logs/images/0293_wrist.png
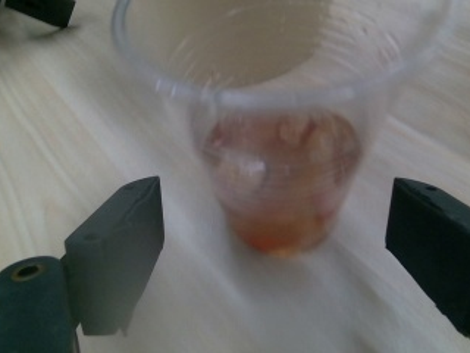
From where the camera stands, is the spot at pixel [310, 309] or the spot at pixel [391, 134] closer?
the spot at pixel [310, 309]
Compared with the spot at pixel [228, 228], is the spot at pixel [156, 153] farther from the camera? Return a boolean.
true
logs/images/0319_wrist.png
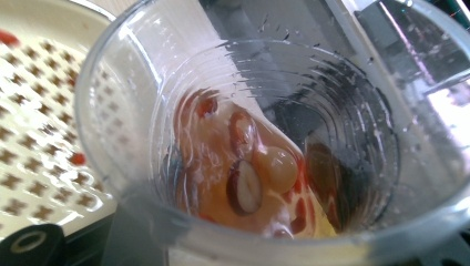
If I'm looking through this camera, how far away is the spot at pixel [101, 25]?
about 162 millimeters
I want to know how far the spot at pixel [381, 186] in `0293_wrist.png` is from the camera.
about 147 millimeters
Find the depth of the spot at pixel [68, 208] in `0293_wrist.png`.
about 161 millimeters
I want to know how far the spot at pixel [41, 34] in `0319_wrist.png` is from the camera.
about 150 millimeters
